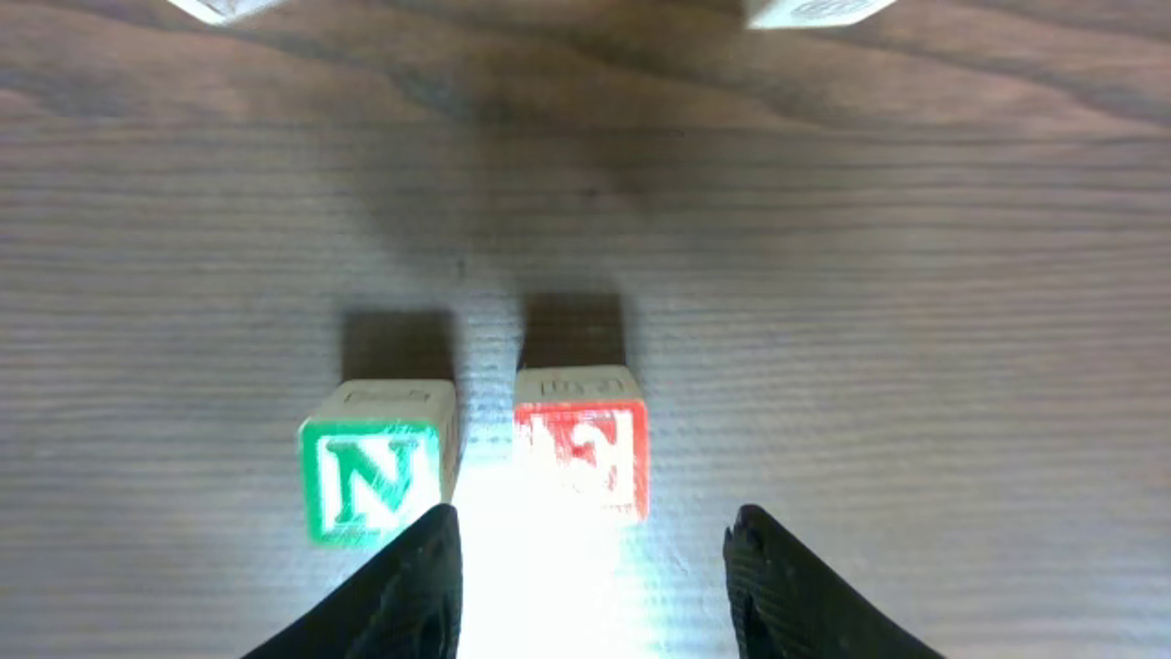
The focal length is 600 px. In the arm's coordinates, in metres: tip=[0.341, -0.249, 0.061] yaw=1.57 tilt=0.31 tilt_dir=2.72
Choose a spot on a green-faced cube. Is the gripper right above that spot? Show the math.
Green-faced cube: at (379, 438)
Spot straight below the gripper: (562, 450)
Offset right in the picture ≈ -0.040 m
Offset up in the picture ≈ 0.003 m
Picture right, in the arm's axes = (cos(yaw), sin(yaw)) = (cos(1.57), sin(1.57)) = (0.001, 1.000)
Picture up, in the arm's axes = (-sin(yaw), cos(yaw)) = (-1.000, 0.001)
Move = offset right × picture right + offset up × picture up = -0.040 × (0.001, 1.000) + 0.003 × (-1.000, 0.001) = (-0.003, -0.040) m
New position = tip + move = (0.341, -0.249) + (-0.003, -0.040) = (0.338, -0.289) m
Distance to move = √((-0.003)² + (-0.040)²) = 0.040 m
Lined up (within 0.02 m)? 0.040 ≥ 0.02, so no
